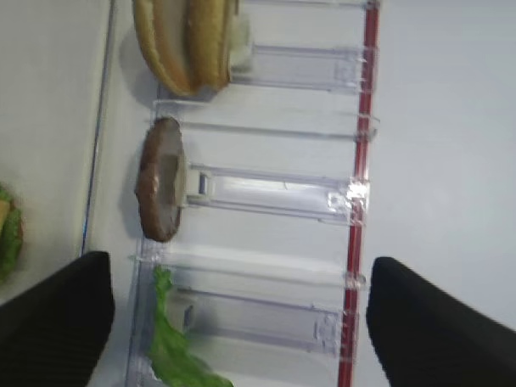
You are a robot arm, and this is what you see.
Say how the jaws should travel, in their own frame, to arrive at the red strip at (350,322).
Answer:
Right by 8.8 centimeters, then down by 16.0 centimeters, then forward by 17.5 centimeters
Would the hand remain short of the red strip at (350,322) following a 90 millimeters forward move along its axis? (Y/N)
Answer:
Y
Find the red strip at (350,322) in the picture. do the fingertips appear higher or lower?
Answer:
Higher
